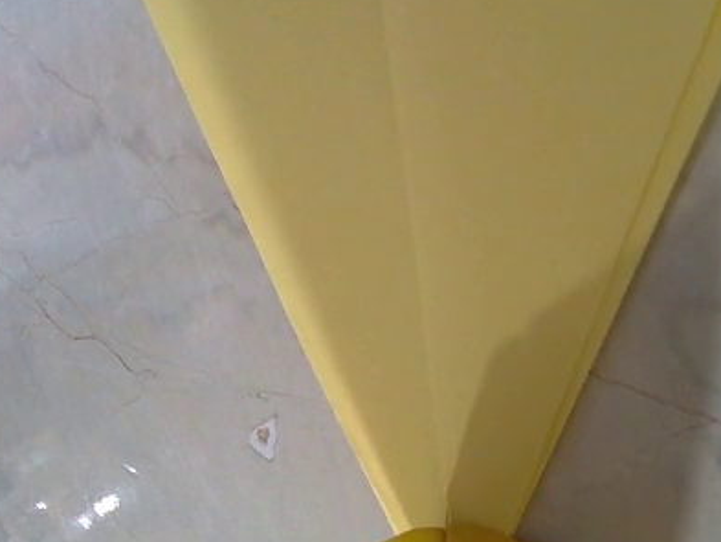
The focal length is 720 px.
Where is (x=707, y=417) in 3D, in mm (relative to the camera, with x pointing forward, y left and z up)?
(61, -31, -13)

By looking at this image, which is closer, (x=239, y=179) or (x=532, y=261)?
(x=532, y=261)

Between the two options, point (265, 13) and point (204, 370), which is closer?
point (265, 13)

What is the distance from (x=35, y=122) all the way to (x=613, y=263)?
105mm

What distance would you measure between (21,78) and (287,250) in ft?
0.216

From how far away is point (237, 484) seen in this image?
4.95 inches

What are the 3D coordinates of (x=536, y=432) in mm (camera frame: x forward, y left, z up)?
(74, -19, -17)

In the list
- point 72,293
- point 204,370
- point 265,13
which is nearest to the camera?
point 265,13

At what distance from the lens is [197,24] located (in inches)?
3.45

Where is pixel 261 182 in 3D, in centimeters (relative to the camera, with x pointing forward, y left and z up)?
(9.0, 1.2, 1.1)

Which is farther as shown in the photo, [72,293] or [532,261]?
[72,293]

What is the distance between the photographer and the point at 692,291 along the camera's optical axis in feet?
0.191

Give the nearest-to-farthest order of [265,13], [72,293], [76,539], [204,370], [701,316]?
[701,316], [265,13], [204,370], [72,293], [76,539]

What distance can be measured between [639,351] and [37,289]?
0.128m

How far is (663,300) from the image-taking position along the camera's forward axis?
60 millimetres

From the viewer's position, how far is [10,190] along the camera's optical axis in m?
0.146

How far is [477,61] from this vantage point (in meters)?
0.063

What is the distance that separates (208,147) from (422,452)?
48 millimetres

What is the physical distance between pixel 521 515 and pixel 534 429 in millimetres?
13

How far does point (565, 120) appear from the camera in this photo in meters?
0.059

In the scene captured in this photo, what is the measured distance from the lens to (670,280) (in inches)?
2.33

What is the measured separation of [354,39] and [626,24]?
0.092 ft

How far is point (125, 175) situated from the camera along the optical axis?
4.51 inches
